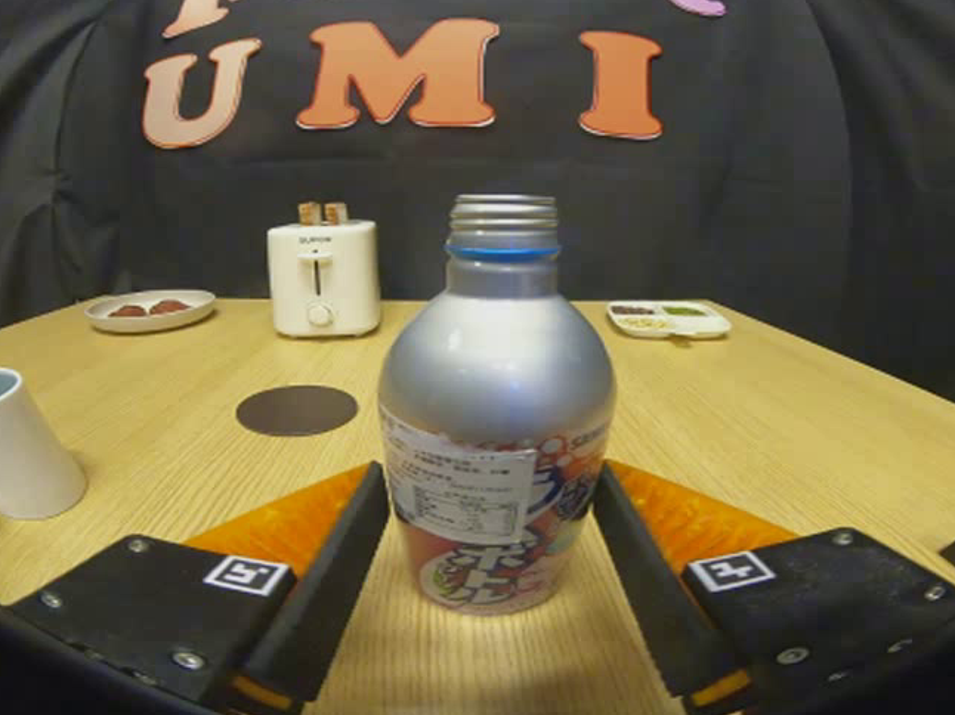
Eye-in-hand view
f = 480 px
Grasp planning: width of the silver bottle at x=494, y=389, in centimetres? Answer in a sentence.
A gripper closing on the silver bottle at x=494, y=389 needs an opening of about 6.3 centimetres.

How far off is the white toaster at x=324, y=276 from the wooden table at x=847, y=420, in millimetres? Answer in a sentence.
The actual distance between the wooden table at x=847, y=420 and the white toaster at x=324, y=276 is close to 582 millimetres.

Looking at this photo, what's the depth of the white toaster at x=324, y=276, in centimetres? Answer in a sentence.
Along the camera's viewing axis, the white toaster at x=324, y=276 is 55.8 centimetres out.

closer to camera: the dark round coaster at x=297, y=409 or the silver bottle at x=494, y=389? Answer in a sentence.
In the depth comparison of the dark round coaster at x=297, y=409 and the silver bottle at x=494, y=389, the closer one is the silver bottle.

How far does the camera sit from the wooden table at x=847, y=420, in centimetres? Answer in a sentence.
The camera is separated from the wooden table at x=847, y=420 by 29.5 centimetres.

